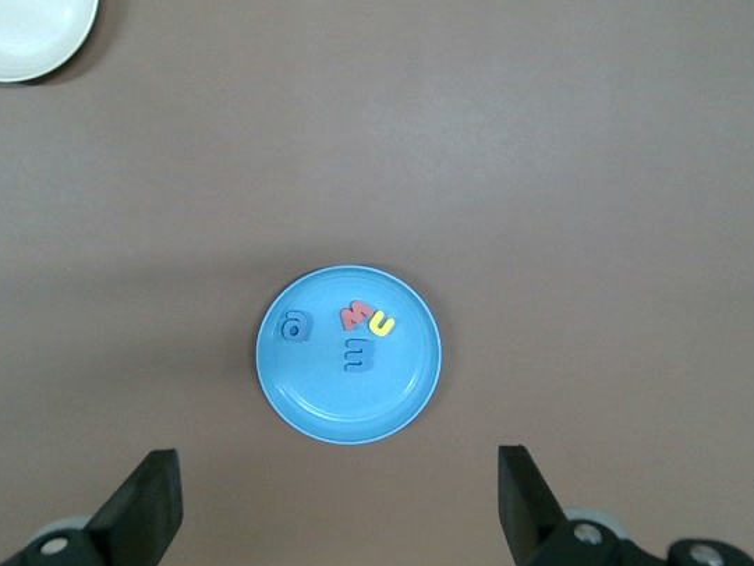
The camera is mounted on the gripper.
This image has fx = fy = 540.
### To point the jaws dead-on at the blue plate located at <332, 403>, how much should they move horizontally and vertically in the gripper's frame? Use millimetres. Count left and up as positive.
(34, -150)

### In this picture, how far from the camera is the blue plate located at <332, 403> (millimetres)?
598

